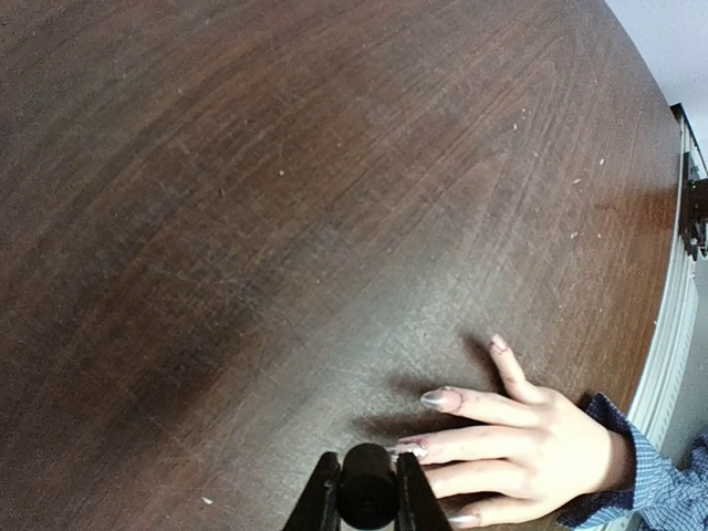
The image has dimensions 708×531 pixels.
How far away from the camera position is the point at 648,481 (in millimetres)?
192

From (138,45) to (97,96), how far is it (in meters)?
0.033

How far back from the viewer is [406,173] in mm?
187

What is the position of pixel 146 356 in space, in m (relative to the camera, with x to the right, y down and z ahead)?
(-0.086, 0.032, 0.128)

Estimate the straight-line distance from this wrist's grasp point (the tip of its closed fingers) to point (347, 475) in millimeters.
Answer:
17

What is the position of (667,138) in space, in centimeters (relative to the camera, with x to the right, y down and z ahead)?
(45.7, -20.8, 40.6)

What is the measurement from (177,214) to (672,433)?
556 mm

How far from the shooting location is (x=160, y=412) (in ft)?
0.422

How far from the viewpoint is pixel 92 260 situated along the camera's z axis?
121 millimetres

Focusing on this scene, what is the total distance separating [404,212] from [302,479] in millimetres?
137

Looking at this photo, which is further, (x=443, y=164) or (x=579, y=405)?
(x=579, y=405)

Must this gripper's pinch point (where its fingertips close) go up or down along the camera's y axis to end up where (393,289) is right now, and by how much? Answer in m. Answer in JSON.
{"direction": "up", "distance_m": 0.047}

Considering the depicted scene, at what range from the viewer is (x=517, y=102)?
0.236m

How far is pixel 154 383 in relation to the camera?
129 mm

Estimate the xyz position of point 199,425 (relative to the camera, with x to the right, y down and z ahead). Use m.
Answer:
(-0.067, 0.061, 0.135)

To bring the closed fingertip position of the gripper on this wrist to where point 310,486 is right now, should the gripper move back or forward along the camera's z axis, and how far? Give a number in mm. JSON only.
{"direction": "back", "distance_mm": 20}

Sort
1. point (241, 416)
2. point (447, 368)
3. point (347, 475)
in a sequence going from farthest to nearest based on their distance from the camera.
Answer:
point (447, 368) → point (241, 416) → point (347, 475)

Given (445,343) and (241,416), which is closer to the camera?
(241,416)

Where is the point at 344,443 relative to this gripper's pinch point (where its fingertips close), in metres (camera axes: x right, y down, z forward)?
(-0.010, 0.024, 0.068)

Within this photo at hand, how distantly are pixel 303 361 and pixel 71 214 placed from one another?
118 millimetres

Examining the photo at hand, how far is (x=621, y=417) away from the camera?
0.700ft

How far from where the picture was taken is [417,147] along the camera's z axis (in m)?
0.191

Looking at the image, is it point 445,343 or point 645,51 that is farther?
point 645,51

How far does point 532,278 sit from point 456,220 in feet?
0.231

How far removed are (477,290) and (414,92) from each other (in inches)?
4.66

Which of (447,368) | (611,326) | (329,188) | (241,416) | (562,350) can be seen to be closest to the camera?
(241,416)

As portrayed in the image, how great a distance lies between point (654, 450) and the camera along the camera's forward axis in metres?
0.216
